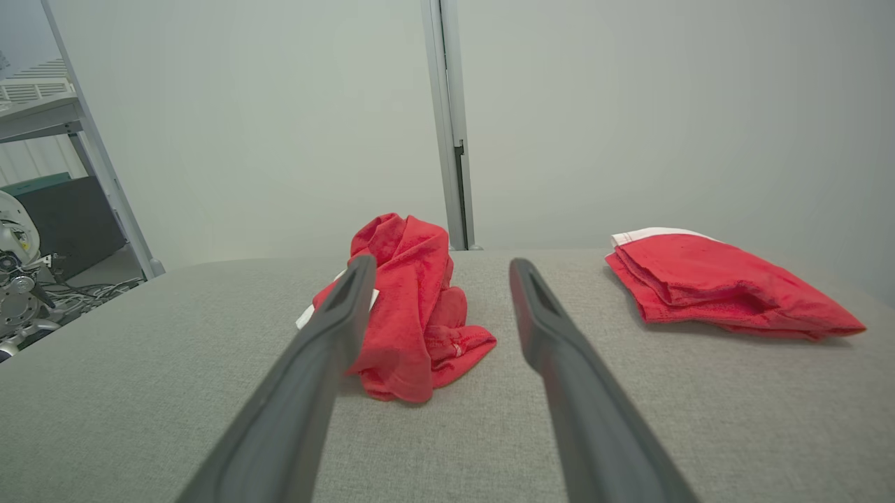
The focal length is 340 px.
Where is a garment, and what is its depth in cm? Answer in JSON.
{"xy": [421, 350], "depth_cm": 25.0}
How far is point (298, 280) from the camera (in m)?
0.507
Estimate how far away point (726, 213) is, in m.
0.740
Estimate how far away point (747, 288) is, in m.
0.286
